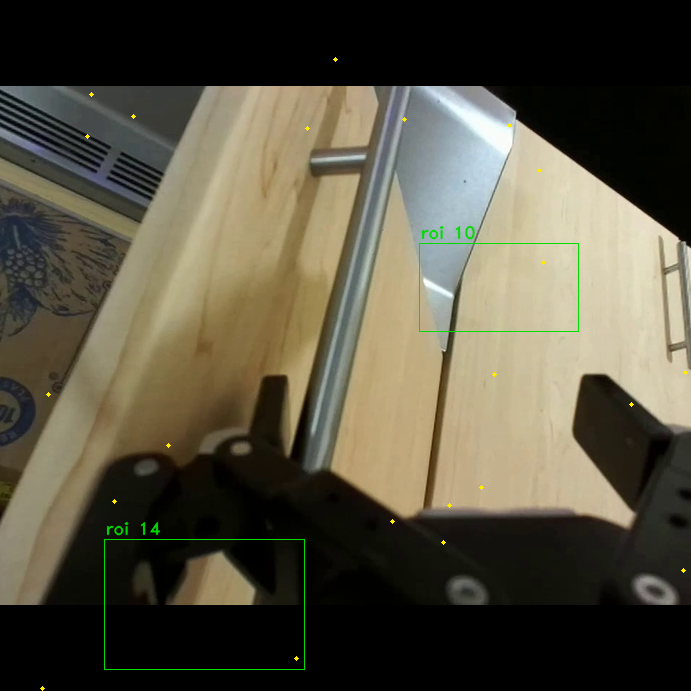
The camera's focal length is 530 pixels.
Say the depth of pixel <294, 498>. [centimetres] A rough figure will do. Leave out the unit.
9
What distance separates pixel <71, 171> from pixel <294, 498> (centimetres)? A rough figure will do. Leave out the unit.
38
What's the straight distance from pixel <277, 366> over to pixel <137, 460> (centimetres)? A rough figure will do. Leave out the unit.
8
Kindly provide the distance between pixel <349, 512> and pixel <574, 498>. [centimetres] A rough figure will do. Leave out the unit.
53
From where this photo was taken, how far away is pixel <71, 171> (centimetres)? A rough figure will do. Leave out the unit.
38
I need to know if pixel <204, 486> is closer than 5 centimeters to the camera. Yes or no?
no
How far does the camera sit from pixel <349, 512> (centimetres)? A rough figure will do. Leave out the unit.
9
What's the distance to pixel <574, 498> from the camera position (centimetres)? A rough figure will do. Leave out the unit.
54
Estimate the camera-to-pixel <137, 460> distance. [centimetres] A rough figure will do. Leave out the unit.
11
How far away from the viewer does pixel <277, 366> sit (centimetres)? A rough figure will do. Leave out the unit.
18
